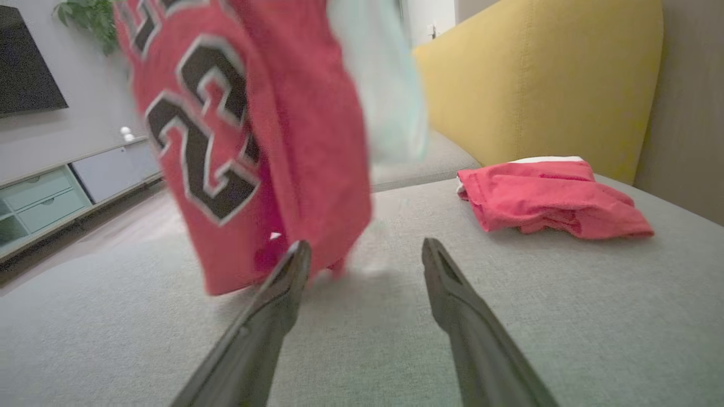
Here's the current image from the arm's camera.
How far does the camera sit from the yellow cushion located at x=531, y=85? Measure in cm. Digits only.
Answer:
53.2
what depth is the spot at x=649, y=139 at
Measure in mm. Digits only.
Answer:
569
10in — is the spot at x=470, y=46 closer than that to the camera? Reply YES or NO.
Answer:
NO
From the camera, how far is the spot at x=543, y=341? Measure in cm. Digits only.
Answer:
18.9
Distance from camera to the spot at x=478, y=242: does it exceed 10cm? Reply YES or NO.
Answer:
YES
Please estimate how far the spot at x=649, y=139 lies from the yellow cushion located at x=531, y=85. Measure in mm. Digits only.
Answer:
303
